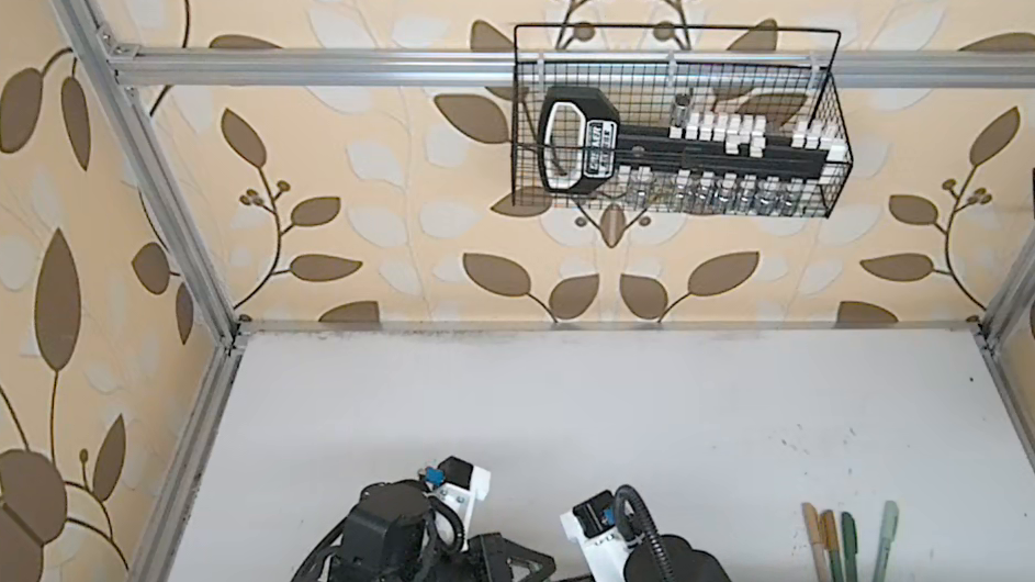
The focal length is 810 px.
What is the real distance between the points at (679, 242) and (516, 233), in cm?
23.4
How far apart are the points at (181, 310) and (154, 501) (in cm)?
28.1
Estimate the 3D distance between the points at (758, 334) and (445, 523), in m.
0.688
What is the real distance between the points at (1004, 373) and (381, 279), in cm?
96.0
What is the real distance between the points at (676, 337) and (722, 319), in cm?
8.3
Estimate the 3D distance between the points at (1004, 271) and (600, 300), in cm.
59.4
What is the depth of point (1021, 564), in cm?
98.4
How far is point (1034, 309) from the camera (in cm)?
119.6
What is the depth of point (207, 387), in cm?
124.5
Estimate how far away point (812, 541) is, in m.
0.995
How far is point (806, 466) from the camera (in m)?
1.084
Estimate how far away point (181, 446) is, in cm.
117.1
